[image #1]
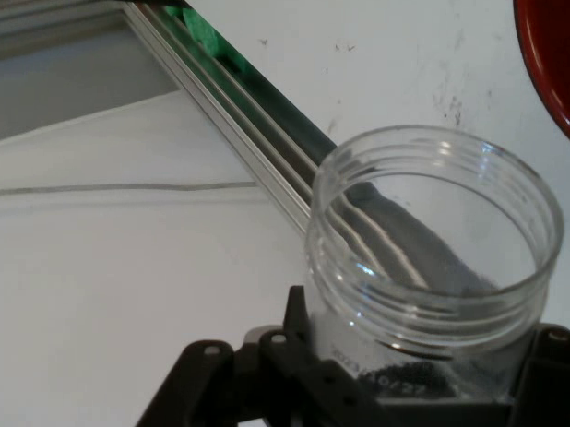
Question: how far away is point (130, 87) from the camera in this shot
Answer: Around 958 millimetres

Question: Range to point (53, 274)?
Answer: Around 678 millimetres

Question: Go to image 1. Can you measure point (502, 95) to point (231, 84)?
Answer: Around 556 millimetres

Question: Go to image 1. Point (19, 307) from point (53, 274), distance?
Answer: Around 54 millimetres

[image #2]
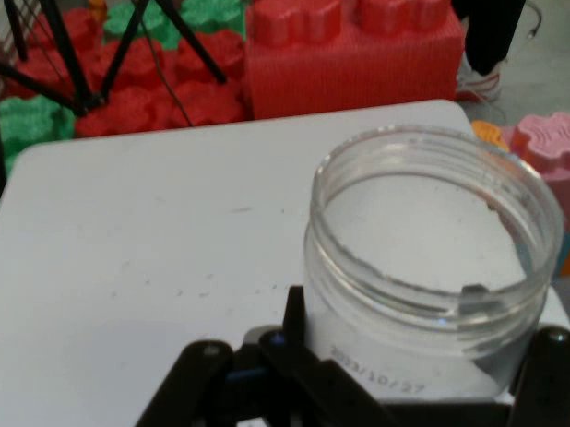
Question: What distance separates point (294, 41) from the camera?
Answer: Around 780 millimetres

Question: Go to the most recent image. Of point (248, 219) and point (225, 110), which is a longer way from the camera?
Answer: Point (225, 110)

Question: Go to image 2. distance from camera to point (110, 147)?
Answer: Around 760 millimetres

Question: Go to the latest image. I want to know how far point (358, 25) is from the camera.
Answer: Around 803 millimetres

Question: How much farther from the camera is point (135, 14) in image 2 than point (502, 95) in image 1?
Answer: 494 millimetres

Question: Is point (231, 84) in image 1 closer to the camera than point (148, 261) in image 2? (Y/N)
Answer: N

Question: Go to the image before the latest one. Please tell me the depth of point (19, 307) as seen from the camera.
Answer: Around 645 millimetres

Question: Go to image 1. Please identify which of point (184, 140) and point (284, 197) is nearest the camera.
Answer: Point (284, 197)

